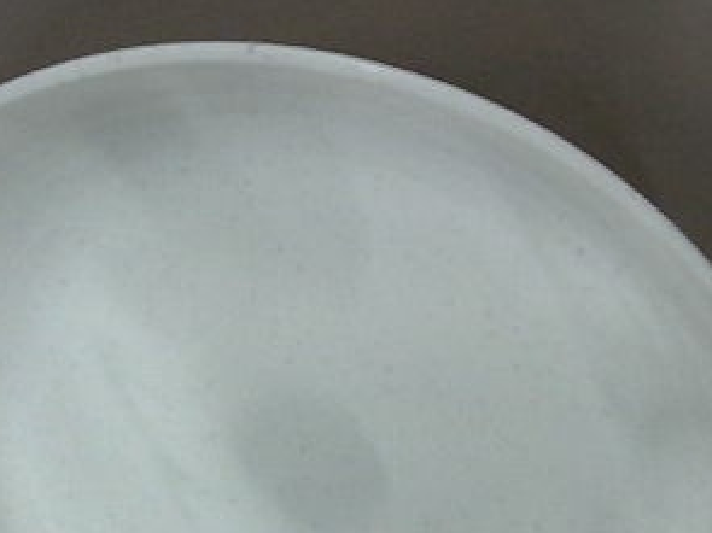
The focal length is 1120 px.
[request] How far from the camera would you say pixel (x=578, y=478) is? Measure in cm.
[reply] 22.1 centimeters
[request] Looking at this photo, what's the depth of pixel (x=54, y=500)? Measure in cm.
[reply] 24.3 centimeters
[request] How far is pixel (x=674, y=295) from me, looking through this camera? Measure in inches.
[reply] 7.4 inches
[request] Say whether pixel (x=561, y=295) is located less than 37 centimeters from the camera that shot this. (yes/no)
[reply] Yes
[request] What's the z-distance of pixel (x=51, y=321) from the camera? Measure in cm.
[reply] 22.7 centimeters
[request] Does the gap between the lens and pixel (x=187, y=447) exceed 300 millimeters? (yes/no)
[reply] No
